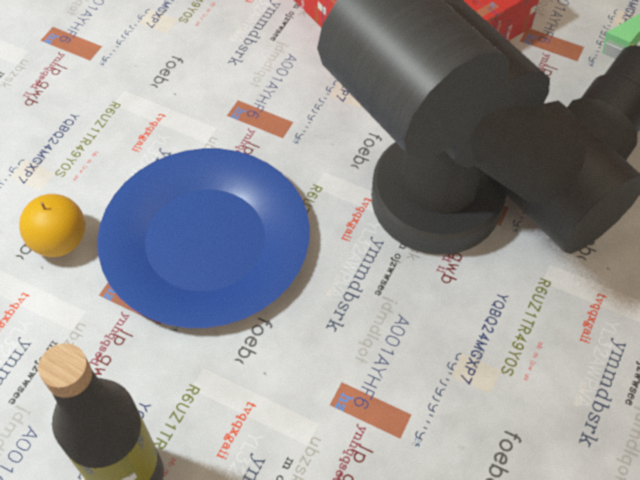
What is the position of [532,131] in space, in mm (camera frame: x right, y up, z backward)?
(177, 90, -745)

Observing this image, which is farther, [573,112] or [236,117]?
[236,117]

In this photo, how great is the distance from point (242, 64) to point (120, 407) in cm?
49.4

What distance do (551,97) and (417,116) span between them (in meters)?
0.395

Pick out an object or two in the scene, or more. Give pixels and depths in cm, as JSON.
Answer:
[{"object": "plate", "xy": [203, 238], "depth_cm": 88.0}]

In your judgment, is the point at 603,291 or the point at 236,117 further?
the point at 236,117

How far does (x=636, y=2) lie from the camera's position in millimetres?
1055

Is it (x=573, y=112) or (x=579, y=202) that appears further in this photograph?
(x=573, y=112)

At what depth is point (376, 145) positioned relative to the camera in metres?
0.945

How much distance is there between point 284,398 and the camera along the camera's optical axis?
797 millimetres

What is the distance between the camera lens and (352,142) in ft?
3.106

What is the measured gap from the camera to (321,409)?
79.2 cm

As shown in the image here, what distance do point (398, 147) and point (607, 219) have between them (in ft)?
0.700

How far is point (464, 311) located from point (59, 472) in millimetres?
389

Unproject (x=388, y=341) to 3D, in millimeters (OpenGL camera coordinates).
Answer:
(63, -94, -826)

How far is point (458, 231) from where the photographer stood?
0.848 meters

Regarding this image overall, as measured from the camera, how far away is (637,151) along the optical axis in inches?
37.04

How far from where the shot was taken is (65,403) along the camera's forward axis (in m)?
0.581
